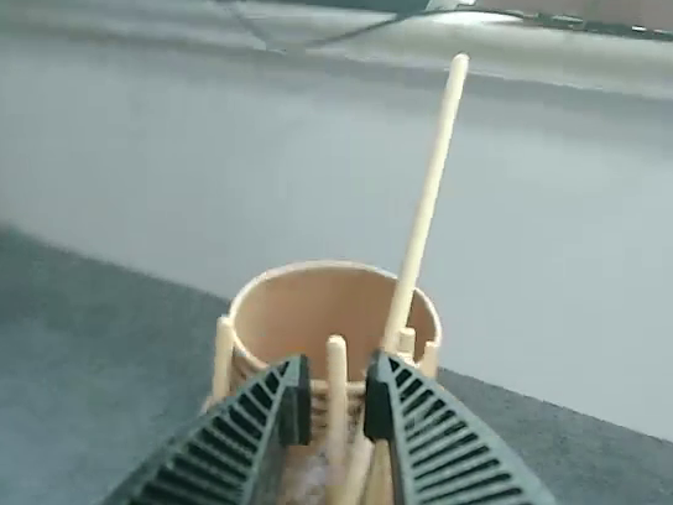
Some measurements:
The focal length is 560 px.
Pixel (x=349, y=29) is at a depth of 40.5 cm.
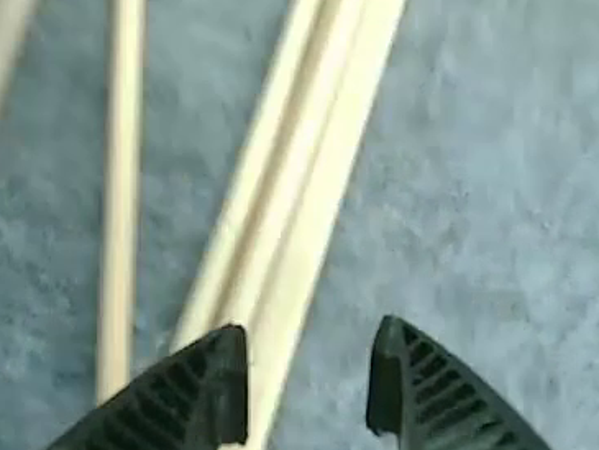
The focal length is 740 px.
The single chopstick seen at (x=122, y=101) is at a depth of 15.3 cm.
